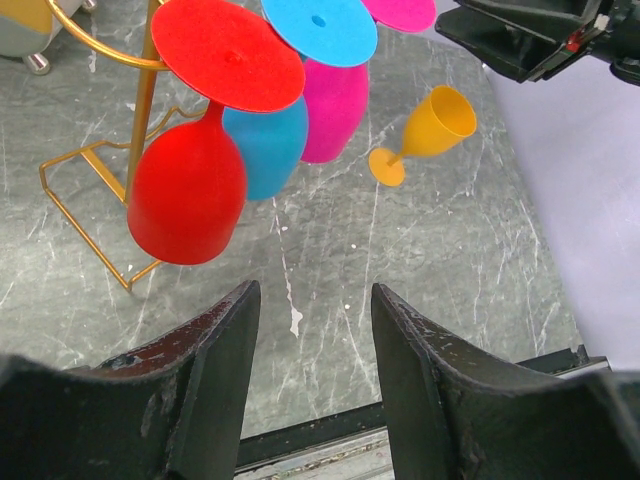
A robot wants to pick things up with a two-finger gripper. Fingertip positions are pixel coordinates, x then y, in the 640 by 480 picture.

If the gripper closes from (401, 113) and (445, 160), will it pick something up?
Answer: No

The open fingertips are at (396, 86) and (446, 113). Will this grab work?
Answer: No

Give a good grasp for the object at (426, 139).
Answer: [[390, 127], [426, 171]]

